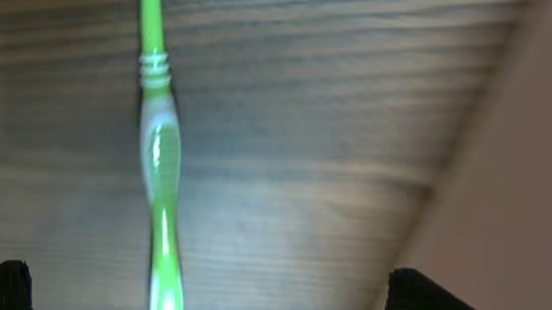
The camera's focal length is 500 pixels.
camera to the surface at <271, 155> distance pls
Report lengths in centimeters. 17.2 centimeters or so.
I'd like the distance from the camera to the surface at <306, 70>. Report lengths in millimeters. Roughly 158 millimeters.
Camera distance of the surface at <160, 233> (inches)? Approximately 6.9 inches.
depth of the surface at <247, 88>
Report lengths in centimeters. Roughly 15.8 centimeters.
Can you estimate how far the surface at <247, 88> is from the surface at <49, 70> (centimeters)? About 6.2 centimeters apart.
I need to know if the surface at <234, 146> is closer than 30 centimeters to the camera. Yep
